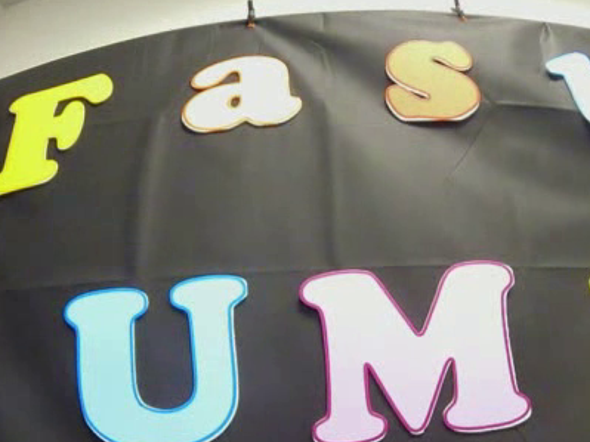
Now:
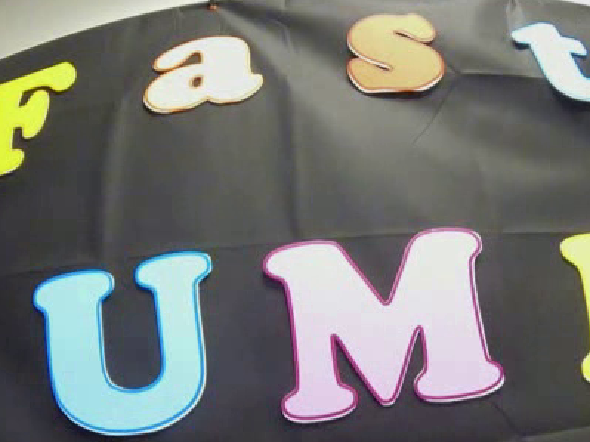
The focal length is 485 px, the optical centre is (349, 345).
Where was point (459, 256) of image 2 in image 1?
[491, 289]
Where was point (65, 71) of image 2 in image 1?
[102, 83]
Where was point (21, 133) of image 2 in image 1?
[56, 144]
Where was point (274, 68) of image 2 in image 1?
[312, 91]
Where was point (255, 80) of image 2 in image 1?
[293, 103]
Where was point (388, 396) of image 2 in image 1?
[417, 426]
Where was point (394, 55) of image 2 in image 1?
[431, 83]
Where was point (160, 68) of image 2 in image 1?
[198, 86]
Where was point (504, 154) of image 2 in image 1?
[538, 187]
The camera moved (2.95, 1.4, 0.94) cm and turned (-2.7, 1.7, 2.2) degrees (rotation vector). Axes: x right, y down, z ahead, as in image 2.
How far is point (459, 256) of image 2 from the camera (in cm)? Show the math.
In image 1: (491, 289)
Lens distortion: too large to triangulate
Estimated depth ≈ 78.9 cm
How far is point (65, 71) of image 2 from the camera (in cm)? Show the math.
In image 1: (102, 83)
Lens distortion: too large to triangulate
Estimated depth ≈ 80.8 cm
